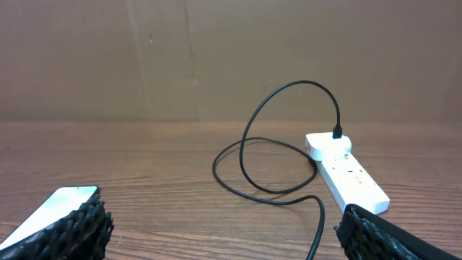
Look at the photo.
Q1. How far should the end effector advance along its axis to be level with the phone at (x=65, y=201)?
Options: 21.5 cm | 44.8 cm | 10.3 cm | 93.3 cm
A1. 21.5 cm

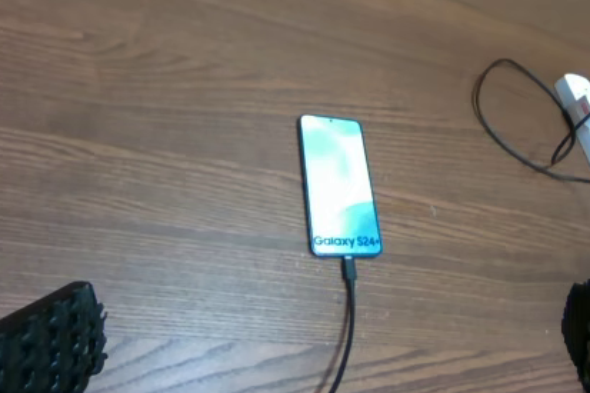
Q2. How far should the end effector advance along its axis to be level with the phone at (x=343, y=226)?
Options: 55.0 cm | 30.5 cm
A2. 30.5 cm

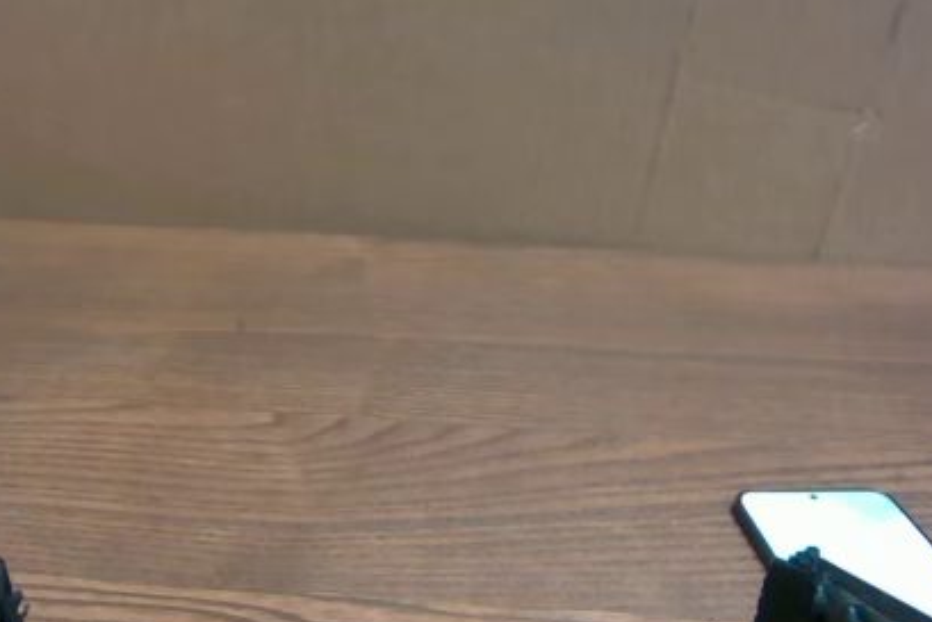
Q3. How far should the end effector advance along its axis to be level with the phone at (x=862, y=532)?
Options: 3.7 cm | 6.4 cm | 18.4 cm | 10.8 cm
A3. 18.4 cm

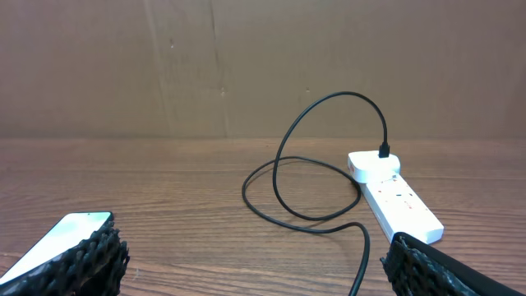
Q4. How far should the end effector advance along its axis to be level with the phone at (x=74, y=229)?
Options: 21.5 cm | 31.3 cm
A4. 21.5 cm

